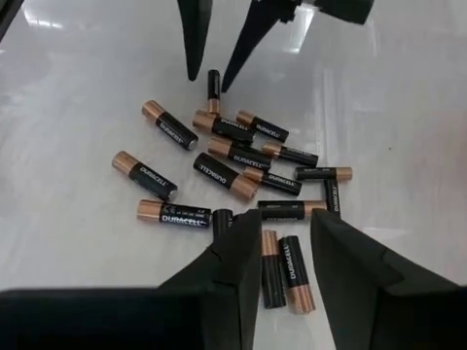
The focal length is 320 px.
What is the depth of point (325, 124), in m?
0.264
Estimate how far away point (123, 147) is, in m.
0.236
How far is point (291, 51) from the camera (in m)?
0.295
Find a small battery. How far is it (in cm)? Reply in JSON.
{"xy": [185, 215], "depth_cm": 20.8}
